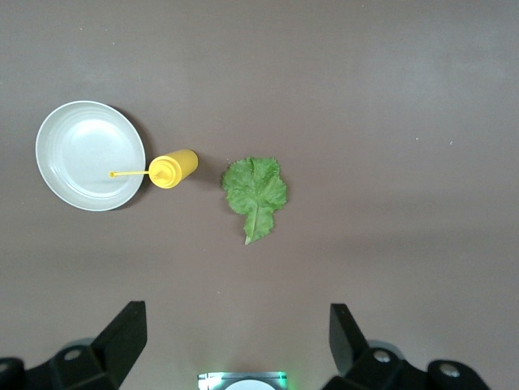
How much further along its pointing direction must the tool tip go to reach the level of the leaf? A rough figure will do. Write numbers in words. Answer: forty-two centimetres
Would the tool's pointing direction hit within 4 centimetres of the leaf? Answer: yes
